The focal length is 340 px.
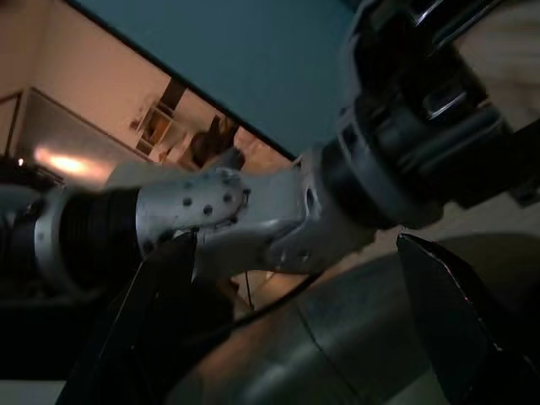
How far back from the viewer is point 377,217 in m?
0.151

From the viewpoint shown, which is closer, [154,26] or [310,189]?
[310,189]

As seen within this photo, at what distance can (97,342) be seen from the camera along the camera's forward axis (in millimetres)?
67

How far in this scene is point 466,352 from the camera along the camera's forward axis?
73 millimetres

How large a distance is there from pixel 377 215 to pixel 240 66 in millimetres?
836

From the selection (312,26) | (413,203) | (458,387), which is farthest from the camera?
(312,26)

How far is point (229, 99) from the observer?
92.8 cm

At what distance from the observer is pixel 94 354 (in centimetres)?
6.4

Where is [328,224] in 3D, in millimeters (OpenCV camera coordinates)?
(27, 12, 159)

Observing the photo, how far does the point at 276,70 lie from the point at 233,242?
0.798 meters

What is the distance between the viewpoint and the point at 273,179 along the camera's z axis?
0.590 feet

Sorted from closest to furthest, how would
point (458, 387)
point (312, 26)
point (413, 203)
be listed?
point (458, 387) < point (413, 203) < point (312, 26)

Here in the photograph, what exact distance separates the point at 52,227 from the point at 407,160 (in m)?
0.167

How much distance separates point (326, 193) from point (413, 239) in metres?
0.056

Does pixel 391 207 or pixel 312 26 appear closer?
pixel 391 207

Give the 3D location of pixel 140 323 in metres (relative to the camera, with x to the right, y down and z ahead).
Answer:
(-0.026, 0.025, 0.069)

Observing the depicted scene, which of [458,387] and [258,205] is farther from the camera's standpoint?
[258,205]

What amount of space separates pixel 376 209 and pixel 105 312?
11.1 centimetres

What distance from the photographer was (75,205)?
7.12 inches

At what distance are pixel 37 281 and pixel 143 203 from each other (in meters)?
0.070

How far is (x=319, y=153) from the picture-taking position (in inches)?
6.65

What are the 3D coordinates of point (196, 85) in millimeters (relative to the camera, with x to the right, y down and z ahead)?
(-202, -308, 931)

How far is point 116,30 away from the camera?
921mm
